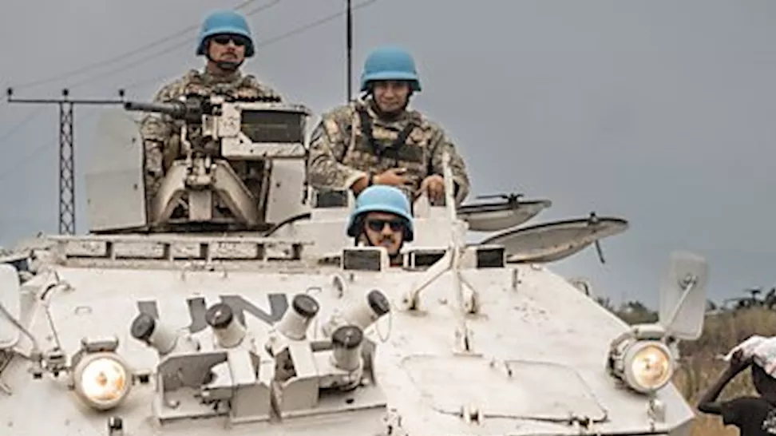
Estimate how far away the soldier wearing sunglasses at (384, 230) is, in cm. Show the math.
Edges: (391, 185), (392, 265)
True size ≈ 31.1 cm
Size in the image = √((392 - 391)² + (265 - 185)²) = 80 px
Focal length ≈ 2300 px
Distance from the camera = focal length · true size / size in the image = 2300 · 31.1 / 80 = 894.1 cm
